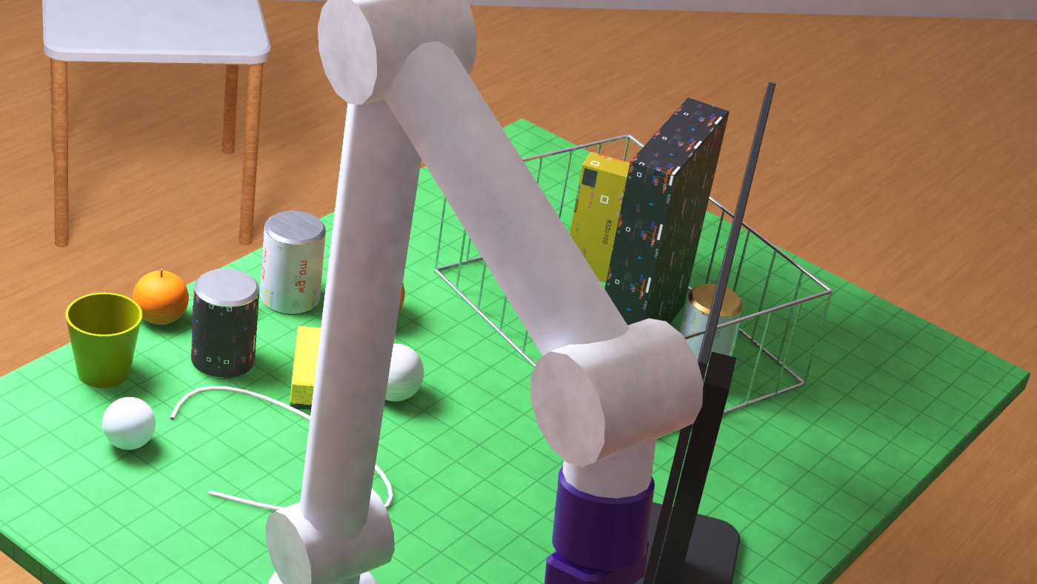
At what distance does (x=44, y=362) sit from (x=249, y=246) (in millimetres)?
1720

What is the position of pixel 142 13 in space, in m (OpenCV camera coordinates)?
(-0.761, -0.563, 3.522)

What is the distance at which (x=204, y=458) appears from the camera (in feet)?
6.23

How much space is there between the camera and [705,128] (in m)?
2.07

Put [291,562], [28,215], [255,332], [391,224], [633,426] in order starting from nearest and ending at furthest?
[633,426]
[391,224]
[291,562]
[255,332]
[28,215]

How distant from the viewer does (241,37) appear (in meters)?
3.50

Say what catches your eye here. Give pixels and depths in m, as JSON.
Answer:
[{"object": "can", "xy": [224, 323], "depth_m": 1.969}]

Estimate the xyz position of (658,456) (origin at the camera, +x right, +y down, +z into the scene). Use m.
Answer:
(0.161, 0.190, 2.013)

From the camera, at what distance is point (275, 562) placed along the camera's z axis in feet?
5.48

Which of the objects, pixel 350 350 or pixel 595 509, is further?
pixel 350 350

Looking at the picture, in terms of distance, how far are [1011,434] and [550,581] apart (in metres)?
2.44

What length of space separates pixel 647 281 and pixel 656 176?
140mm

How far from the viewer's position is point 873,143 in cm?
450.3

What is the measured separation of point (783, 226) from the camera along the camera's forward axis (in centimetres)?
409.0

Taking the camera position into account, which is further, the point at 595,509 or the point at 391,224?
the point at 391,224

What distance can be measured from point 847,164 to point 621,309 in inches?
95.76

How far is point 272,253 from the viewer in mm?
2095

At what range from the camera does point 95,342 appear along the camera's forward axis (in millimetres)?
1925
